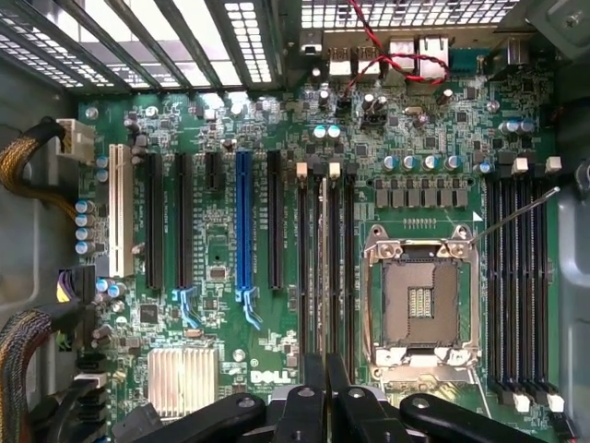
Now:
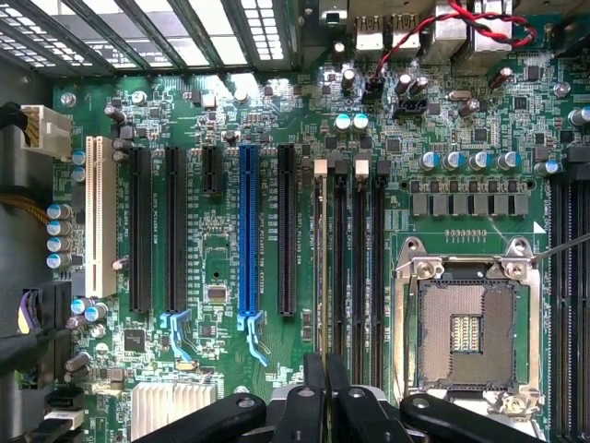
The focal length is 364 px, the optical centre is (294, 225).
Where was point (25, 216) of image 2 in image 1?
[57, 210]
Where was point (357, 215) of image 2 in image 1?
[332, 207]
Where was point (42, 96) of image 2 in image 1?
[69, 110]
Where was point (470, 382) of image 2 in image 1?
[424, 341]
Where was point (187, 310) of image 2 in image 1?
[193, 287]
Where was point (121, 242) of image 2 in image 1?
[137, 231]
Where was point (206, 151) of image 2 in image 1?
[209, 156]
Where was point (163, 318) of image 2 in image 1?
[174, 293]
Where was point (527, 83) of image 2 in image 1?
[467, 101]
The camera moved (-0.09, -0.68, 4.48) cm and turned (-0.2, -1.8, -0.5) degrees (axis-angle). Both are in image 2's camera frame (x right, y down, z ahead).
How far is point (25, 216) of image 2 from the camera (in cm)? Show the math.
Same point in image 1: (57, 210)
Lens distortion: small
Without the rotation = (57, 210) rotated by (0.2, 1.8, 0.5) degrees = (73, 207)
Disparity in x = 73 − 25 = 48 px
Pixels from centre = 73 − 294 = -221 px
Depth = (focal length × move right − pixels from centre × move ahead) ÷ disparity = (364 × (-0.09) − (-221) × 4.48) ÷ 48 = (-32.76 − (-990.08)) ÷ 48 = 957.32 ÷ 48 = 19.9 cm
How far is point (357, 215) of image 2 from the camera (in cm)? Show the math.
Same point in image 1: (332, 207)
Lens distortion: small
Without the rotation = (332, 207) rotated by (0.2, 1.8, 0.5) degrees = (344, 206)
Disparity in x = 344 − 357 = -13 px
Pixels from centre = 344 − 294 = 50 px
Depth = (focal length × move right − pixels from centre × move ahead) ÷ disparity = (364 × (-0.09) − 50 × 4.48) ÷ (-13) = (-32.76 − 224) ÷ (-13) = -256.76 ÷ (-13) = 19.8 cm
